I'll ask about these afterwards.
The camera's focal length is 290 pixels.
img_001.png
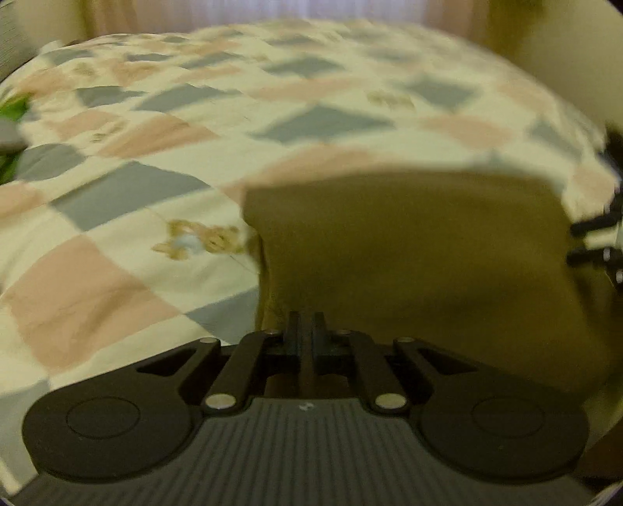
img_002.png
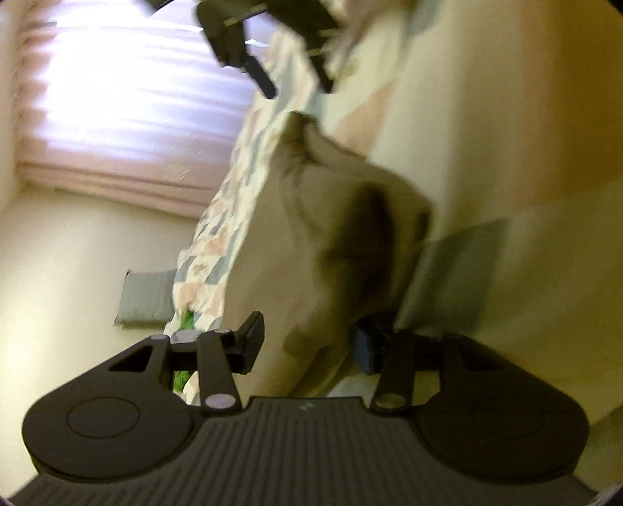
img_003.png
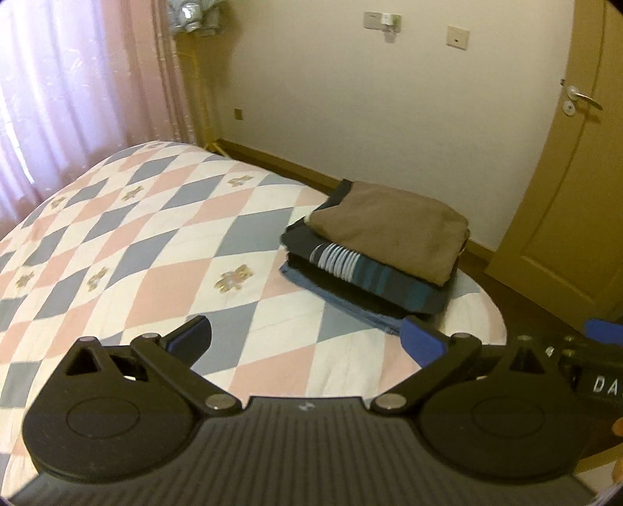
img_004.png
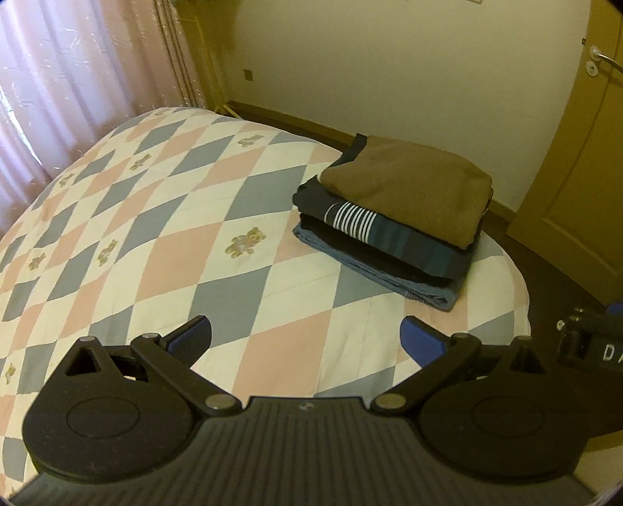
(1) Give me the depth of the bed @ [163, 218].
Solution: 62.8 cm.
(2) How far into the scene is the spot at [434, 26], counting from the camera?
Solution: 89.4 cm.
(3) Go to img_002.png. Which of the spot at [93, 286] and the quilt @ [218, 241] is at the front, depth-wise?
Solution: The quilt @ [218, 241].
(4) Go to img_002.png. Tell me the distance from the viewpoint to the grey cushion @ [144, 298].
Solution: 148.9 cm.
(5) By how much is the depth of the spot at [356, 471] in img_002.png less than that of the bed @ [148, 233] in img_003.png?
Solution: 65.4 cm.
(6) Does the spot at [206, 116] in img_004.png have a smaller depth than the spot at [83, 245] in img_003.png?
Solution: No.
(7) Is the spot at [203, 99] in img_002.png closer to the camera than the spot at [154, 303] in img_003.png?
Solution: No.
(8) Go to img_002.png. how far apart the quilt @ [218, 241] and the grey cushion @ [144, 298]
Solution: 81.8 cm.
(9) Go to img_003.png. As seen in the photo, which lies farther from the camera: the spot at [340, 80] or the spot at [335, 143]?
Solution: The spot at [335, 143].
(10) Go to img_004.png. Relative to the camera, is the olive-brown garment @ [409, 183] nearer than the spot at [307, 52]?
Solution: Yes.
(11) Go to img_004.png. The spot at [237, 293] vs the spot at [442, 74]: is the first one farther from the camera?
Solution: No.
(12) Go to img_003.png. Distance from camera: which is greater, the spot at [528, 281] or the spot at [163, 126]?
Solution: The spot at [163, 126].
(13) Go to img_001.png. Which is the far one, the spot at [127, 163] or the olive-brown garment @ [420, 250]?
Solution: The spot at [127, 163].
